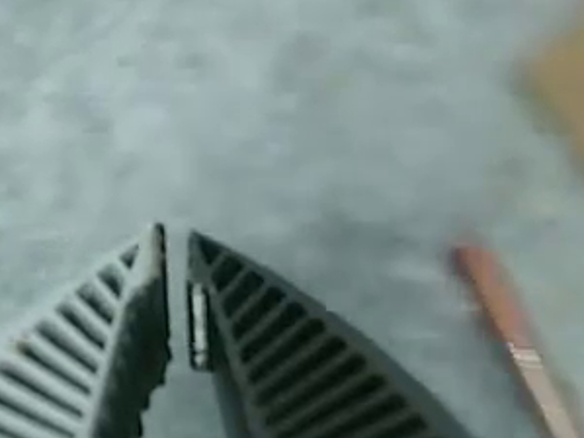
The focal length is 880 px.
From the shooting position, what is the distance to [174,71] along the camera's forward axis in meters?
0.216

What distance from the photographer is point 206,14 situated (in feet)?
0.733

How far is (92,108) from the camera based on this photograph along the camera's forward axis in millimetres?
208

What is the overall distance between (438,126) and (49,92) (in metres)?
0.100

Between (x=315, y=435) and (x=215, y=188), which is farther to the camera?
(x=215, y=188)

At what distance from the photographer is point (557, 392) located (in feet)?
0.712

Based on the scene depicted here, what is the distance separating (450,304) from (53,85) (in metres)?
0.110

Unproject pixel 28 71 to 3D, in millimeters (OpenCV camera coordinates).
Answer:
(-63, -35, 206)

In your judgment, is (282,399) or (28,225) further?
(28,225)

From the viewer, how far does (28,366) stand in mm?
98

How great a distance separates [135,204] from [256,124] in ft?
0.122

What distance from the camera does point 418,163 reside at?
0.751 ft

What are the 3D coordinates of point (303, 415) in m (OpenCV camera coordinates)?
(0.001, 0.020, 0.093)

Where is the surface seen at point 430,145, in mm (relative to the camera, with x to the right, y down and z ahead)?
(36, -19, 231)

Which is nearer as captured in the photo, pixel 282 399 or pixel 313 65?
pixel 282 399

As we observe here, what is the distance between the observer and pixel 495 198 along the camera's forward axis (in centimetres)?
23.3

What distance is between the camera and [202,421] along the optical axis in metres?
0.191

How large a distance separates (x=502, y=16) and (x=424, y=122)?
44mm

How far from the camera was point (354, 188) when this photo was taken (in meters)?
0.221

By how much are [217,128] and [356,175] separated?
37 mm

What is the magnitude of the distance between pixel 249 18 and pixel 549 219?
0.312 feet
